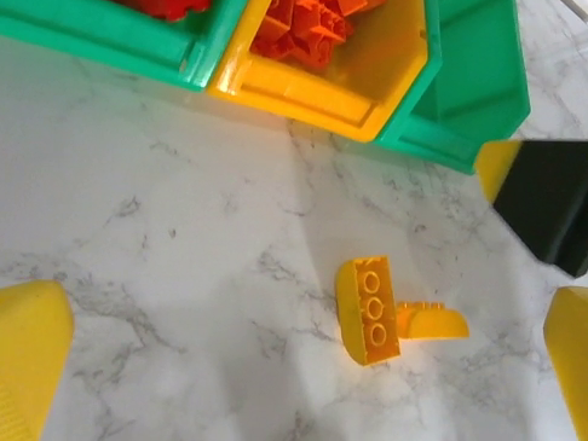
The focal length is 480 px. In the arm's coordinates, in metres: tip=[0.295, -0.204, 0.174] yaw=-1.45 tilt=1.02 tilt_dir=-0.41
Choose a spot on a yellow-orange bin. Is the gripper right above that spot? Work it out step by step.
Yellow-orange bin: at (305, 103)
Where the gripper would land: (86, 307)
Offset right in the image ~ 0.096 m
Offset up in the image ~ 0.116 m
Image right, in the arm's axes = (cos(yaw), sin(yaw)) = (cos(-1.45), sin(-1.45)) = (0.121, -0.993)
Image up, in the arm's axes = (-sin(yaw), cos(yaw)) = (0.993, 0.121)
Move = offset right * image right + offset up * image up = 0.096 * (0.121, -0.993) + 0.116 * (0.993, 0.121) = (0.127, -0.081) m
Target = tip + move = (0.295, -0.204) + (0.127, -0.081) = (0.422, -0.285) m
Length of the move = sqrt(0.127**2 + (-0.081)**2) = 0.151 m
Lined up (within 0.02 m)? 0.151 >= 0.02, so no
